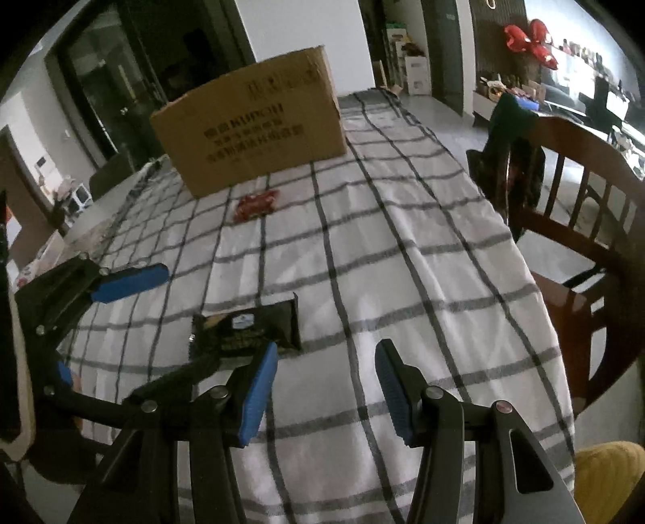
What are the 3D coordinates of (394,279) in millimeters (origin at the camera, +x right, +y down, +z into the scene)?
(50, 2, 176)

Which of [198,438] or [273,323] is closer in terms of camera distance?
[198,438]

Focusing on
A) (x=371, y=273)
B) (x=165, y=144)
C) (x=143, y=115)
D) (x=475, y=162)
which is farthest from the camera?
(x=143, y=115)

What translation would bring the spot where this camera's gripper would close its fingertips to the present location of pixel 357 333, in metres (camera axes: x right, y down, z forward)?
(0.019, 0.000, 0.029)

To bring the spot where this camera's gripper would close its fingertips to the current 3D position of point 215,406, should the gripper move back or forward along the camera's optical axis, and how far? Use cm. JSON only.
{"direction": "back", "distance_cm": 6.2}

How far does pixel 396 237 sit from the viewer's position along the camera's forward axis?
0.646 feet

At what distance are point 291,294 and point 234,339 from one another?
5.6 cm

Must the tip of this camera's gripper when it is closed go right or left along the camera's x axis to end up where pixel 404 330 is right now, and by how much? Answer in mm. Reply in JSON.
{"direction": "right", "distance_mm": 50}

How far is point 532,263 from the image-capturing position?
92.0 centimetres

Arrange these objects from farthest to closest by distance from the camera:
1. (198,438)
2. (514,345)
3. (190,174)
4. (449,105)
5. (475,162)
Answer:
(449,105) > (475,162) > (190,174) > (514,345) > (198,438)

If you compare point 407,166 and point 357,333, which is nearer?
point 357,333

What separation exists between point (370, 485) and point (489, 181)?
402mm

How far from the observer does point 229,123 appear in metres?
0.241

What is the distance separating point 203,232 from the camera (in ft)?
0.886

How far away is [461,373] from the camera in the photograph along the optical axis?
128mm

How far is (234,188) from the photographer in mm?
315

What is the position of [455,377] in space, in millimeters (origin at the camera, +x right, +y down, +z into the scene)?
(78, 61, 128)

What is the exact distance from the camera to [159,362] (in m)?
0.177

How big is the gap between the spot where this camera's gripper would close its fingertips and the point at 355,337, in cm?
3.3

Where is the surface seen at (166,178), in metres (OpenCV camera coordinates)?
(-0.369, -0.228, 0.454)

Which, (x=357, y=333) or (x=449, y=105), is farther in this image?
(x=449, y=105)

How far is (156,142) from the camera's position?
1.313 metres

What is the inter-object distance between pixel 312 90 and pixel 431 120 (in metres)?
2.414

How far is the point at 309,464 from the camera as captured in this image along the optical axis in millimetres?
116

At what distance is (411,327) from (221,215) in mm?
250

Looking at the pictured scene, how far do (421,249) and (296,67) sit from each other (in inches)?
9.03

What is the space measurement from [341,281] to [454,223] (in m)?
0.113
